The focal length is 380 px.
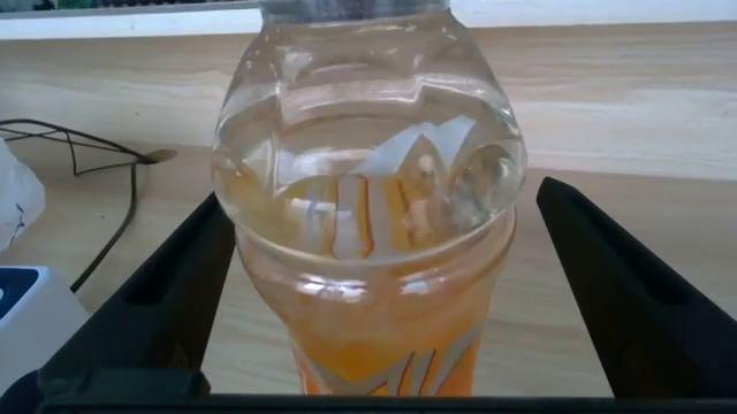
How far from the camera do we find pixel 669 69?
32.8 cm

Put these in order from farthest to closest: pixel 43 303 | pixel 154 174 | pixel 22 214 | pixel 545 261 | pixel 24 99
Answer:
pixel 24 99
pixel 154 174
pixel 22 214
pixel 545 261
pixel 43 303

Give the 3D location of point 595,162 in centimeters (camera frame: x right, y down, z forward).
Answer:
(23.9, -4.7, 38.9)

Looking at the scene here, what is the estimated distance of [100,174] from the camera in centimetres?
47.8

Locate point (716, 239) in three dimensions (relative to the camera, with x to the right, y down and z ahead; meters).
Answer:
(0.278, 0.025, 0.297)

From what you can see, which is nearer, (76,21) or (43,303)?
(43,303)

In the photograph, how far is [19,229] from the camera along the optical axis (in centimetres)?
36.3

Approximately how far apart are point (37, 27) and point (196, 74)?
0.522ft

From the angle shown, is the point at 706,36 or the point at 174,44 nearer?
the point at 706,36

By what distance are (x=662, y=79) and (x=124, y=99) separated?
659mm

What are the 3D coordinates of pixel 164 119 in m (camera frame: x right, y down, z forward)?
(-0.295, -0.130, 0.552)

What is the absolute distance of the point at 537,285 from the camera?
0.271 metres

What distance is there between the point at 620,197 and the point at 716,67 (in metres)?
0.129

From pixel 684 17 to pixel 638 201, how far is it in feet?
0.501

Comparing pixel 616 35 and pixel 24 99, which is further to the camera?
pixel 24 99

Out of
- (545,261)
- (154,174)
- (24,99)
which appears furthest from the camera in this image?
(24,99)

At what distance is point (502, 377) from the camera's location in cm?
21.7

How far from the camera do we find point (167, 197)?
419mm

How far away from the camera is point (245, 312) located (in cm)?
27.1

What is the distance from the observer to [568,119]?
0.374 metres

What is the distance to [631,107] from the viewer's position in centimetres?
35.3

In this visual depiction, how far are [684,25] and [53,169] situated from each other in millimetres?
709

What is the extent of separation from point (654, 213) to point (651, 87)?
4.51 inches
